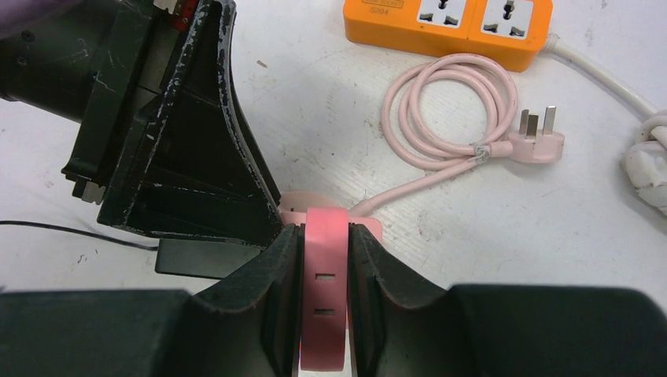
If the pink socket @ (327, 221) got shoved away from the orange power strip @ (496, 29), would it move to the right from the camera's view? no
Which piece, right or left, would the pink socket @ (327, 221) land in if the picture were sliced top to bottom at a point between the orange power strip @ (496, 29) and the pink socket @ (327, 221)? left
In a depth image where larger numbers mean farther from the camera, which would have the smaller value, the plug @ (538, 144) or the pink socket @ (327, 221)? the pink socket
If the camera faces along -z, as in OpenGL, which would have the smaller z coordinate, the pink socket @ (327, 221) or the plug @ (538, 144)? the plug
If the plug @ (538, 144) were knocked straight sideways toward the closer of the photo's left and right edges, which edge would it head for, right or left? right
